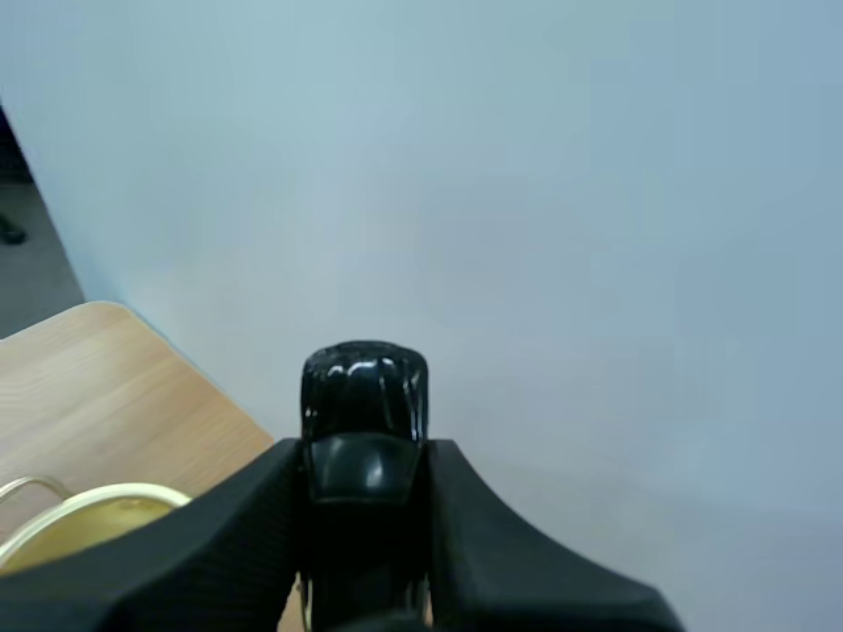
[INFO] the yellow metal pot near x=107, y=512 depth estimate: 392 mm.
